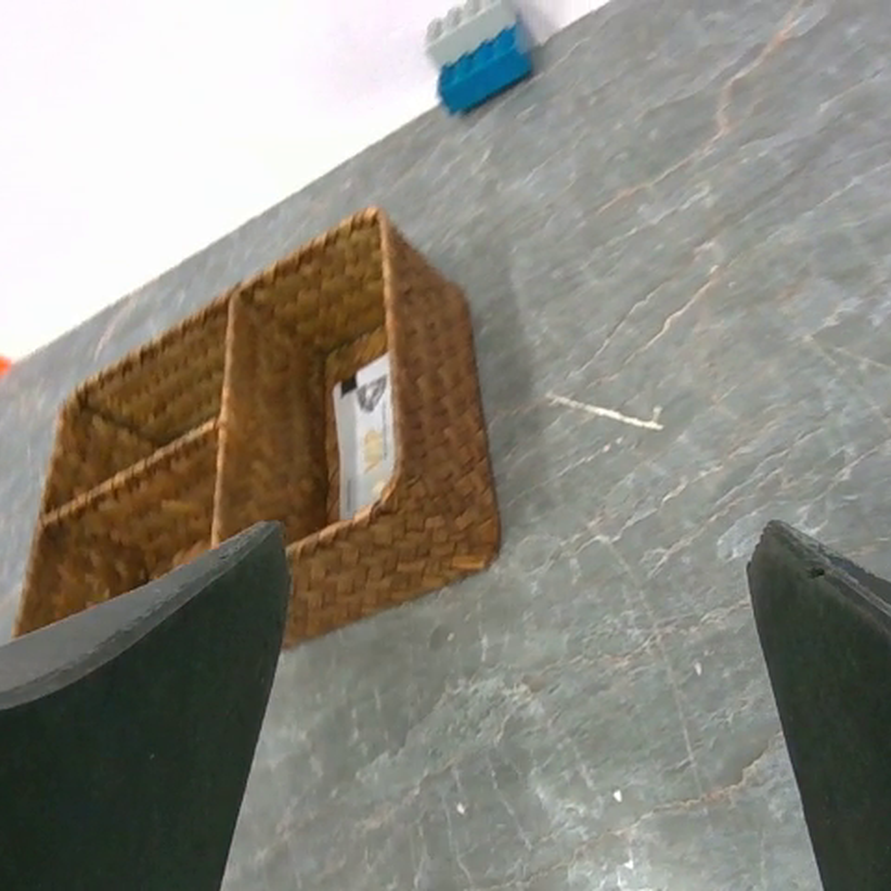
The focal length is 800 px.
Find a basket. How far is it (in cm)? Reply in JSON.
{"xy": [193, 453], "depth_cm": 42.6}
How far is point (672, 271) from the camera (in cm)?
40.4
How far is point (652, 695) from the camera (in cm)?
31.5
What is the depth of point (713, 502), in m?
0.339
